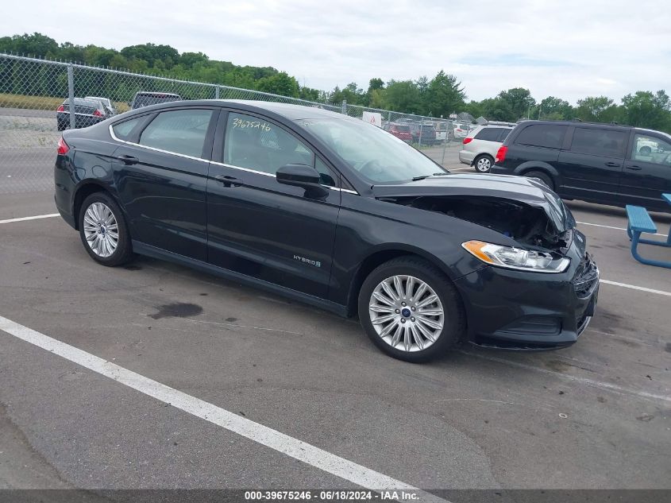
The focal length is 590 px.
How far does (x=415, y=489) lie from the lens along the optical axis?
274 cm

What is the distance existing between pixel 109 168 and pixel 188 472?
3441 mm

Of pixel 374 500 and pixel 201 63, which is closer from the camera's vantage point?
pixel 374 500

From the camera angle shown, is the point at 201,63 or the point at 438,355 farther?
the point at 201,63

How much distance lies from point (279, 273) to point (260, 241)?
0.30 meters

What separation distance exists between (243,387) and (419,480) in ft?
4.14

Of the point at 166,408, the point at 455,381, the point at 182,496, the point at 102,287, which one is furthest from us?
the point at 102,287

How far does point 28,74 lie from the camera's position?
9.37m

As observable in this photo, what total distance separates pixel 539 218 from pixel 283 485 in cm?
263

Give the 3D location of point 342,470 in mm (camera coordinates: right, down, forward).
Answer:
(35, 1055, 2840)

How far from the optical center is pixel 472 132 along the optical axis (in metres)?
19.3

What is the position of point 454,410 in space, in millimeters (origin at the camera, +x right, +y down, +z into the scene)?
(709, 945, 3498)

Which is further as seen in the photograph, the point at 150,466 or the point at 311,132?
the point at 311,132

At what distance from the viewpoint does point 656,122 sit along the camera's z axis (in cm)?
7962

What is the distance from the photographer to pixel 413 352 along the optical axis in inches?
159

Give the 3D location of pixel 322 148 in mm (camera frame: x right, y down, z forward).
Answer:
(-95, -770, 4383)

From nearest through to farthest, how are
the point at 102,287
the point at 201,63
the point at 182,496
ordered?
the point at 182,496 < the point at 102,287 < the point at 201,63

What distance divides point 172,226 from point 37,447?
2.46m

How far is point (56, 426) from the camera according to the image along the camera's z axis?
303 cm

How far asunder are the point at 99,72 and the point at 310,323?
24.3 feet

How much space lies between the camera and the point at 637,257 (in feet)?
25.2

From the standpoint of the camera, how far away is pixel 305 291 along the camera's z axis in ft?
14.6

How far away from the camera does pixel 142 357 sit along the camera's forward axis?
12.7 feet
